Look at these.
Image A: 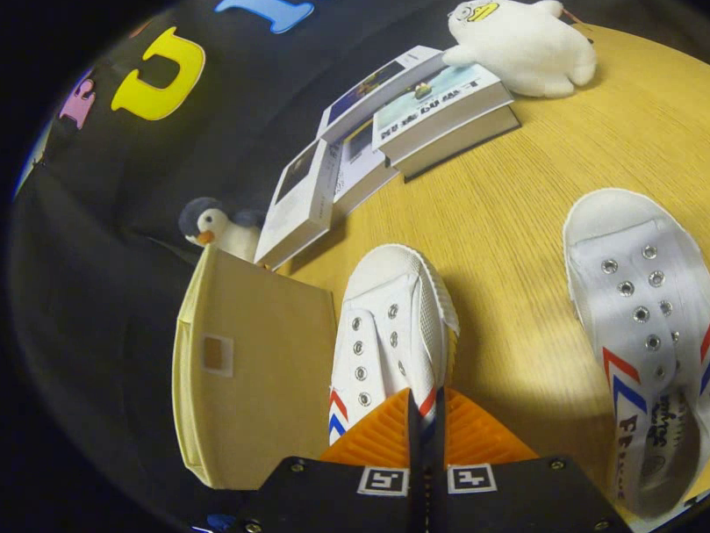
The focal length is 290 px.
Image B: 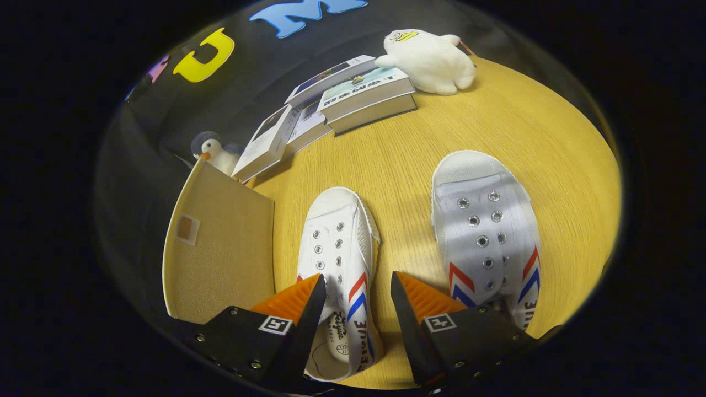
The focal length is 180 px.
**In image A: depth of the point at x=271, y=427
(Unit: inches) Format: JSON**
{"result_in": 8.0}

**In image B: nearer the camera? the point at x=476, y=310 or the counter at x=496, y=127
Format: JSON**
{"result": "point at x=476, y=310"}

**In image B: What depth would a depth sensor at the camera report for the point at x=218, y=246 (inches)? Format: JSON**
{"result_in": 7.0}

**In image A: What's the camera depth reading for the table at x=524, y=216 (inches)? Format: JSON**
{"result_in": 8.2}

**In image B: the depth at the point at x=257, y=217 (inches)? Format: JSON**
{"result_in": 10.6}

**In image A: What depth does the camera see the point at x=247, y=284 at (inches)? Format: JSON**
{"result_in": 11.2}

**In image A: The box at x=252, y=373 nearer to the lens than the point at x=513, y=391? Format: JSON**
{"result": false}

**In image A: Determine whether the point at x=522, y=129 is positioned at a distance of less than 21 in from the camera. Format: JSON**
{"result": true}

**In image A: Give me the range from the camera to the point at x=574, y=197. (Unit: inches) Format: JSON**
{"result_in": 6.9}

